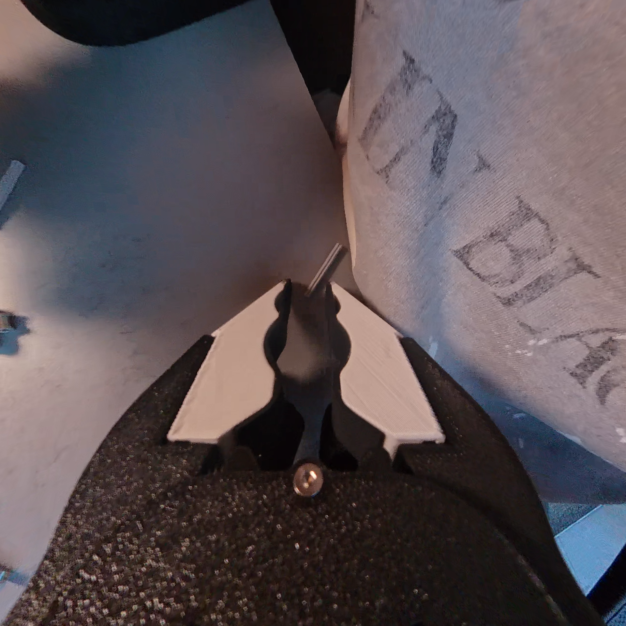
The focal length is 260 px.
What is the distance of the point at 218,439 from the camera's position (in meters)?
0.063

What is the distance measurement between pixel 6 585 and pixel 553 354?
9.59 inches

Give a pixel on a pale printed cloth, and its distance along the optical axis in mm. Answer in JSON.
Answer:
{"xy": [491, 203], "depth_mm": 85}

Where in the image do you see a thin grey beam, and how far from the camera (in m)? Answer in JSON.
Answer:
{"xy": [324, 268], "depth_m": 0.161}

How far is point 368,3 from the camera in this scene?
3.35 inches

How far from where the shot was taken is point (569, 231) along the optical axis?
0.075 metres

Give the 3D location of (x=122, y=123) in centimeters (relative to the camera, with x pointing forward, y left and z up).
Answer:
(15.7, 11.4, 11.3)

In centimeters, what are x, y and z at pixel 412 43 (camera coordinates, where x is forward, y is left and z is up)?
(7.9, -3.0, 8.2)

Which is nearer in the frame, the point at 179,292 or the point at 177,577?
the point at 177,577

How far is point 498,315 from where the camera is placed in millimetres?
100

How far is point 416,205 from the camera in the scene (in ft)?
0.328

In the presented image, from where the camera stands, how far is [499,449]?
0.061 meters

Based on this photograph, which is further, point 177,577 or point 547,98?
point 547,98

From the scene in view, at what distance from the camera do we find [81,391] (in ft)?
0.431

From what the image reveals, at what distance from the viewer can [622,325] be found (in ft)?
0.248

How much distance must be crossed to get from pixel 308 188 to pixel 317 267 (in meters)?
0.053

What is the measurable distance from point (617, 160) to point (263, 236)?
0.463ft

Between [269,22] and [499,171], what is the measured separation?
0.211 m

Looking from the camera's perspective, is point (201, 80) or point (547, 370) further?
point (201, 80)
